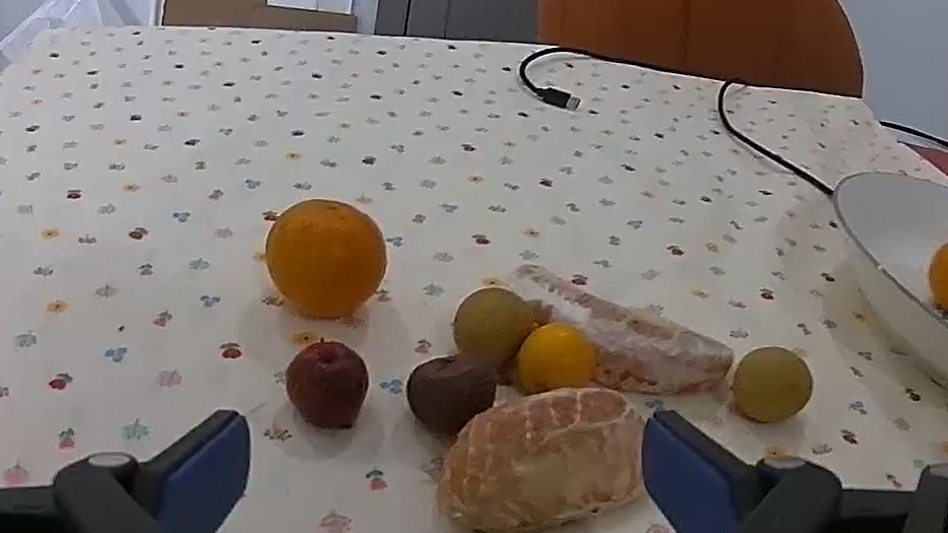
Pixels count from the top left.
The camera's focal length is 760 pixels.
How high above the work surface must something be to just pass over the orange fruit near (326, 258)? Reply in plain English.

It reaches 3 cm.

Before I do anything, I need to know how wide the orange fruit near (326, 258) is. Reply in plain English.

Something like 4 cm.

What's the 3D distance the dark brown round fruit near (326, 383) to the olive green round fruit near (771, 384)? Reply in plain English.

About 15 cm apart.

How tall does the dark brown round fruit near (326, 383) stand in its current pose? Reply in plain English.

It's 2 cm tall.

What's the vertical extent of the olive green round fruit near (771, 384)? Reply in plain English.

It's 2 cm tall.

